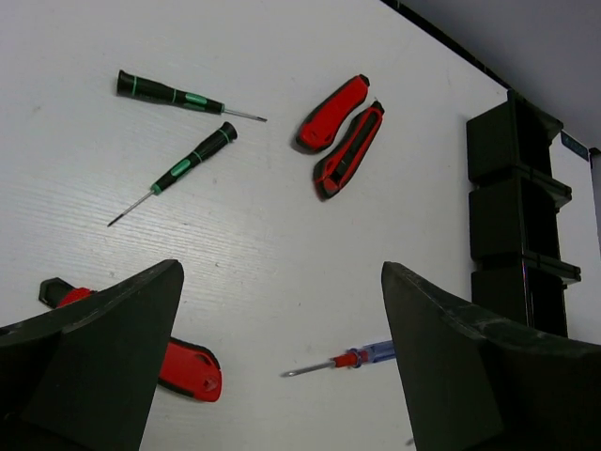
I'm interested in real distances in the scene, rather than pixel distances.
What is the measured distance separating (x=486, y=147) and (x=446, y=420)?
53.8cm

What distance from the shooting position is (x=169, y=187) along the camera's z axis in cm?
33.6

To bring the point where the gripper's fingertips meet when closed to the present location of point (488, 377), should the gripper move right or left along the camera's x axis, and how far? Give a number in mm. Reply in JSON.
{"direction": "right", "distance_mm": 41}

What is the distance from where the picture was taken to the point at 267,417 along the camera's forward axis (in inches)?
13.31

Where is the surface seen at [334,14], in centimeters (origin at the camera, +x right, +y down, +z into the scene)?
(5.4, -28.3, 48.2)

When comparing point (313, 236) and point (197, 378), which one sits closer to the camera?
point (197, 378)

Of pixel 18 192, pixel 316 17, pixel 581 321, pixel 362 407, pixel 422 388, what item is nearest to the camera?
pixel 422 388

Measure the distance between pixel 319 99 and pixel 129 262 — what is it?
0.284m

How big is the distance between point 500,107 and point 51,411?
2.005ft

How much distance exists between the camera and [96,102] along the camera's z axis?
318 millimetres

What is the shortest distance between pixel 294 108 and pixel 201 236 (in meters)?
0.186

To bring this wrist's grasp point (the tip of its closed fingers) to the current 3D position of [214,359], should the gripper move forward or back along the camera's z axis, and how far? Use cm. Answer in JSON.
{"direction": "forward", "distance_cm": 15.8}

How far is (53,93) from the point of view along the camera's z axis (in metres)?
0.303

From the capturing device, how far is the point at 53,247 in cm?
28.3

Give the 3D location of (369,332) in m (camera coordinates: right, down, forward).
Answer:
(0.085, 0.115, 0.413)

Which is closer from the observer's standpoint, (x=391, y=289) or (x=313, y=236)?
(x=391, y=289)

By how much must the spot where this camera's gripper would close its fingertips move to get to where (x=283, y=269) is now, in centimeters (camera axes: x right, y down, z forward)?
(-0.5, 2.4, 22.6)

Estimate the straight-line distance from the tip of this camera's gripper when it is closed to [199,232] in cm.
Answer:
20.9

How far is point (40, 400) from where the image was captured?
7.0 cm

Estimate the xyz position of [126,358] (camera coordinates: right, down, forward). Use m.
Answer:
(-0.048, 0.037, 0.104)

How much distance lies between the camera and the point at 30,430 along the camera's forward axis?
0.232ft

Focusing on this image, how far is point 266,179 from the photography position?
38.6cm

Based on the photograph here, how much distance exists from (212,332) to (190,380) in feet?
0.156

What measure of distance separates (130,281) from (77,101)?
26.7 centimetres

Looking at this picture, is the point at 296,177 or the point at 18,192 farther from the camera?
the point at 296,177

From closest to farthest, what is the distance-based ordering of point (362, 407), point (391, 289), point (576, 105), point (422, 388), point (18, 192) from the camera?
point (422, 388) → point (391, 289) → point (18, 192) → point (362, 407) → point (576, 105)

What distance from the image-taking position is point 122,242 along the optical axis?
12.12 inches
